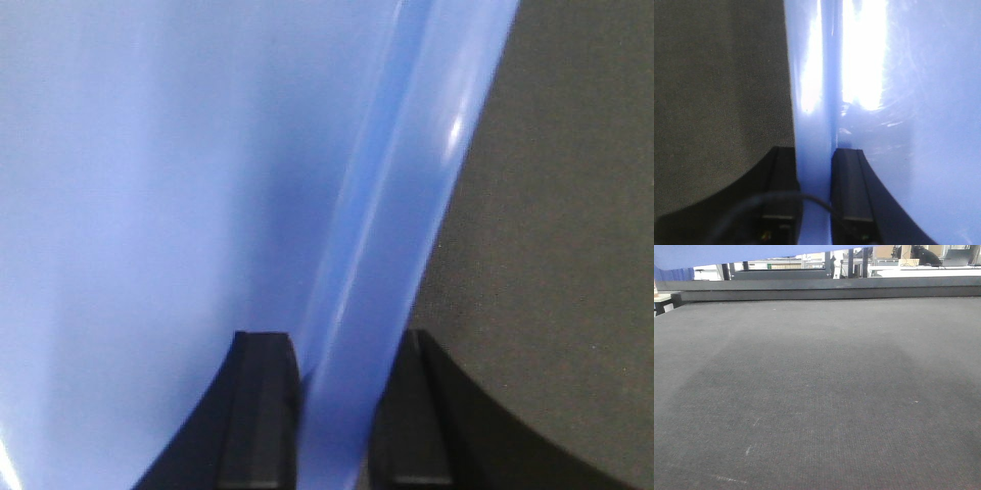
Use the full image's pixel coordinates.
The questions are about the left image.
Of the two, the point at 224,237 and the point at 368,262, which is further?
the point at 224,237

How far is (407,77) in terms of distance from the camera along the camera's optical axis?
0.400 feet

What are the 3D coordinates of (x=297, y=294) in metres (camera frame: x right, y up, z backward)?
(-0.008, -0.020, -0.150)

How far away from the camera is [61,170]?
0.464 feet

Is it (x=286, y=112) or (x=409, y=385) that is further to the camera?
(x=286, y=112)

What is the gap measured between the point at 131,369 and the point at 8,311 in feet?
0.13

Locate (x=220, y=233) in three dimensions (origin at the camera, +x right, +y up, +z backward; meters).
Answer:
(-0.030, -0.002, -0.145)

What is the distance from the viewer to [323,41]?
0.442ft

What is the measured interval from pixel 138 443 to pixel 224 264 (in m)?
0.06

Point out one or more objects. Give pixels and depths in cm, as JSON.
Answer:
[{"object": "tray floor", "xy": [154, 204], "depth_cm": 14.3}]

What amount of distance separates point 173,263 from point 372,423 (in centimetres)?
8.2

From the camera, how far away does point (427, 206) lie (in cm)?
10.2

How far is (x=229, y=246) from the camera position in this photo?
14.6 cm

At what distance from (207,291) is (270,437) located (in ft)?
0.25

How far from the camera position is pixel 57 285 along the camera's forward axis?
0.14m

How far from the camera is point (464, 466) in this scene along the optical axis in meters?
0.07

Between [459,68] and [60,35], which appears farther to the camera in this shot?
[60,35]

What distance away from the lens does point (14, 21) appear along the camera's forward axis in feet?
0.44
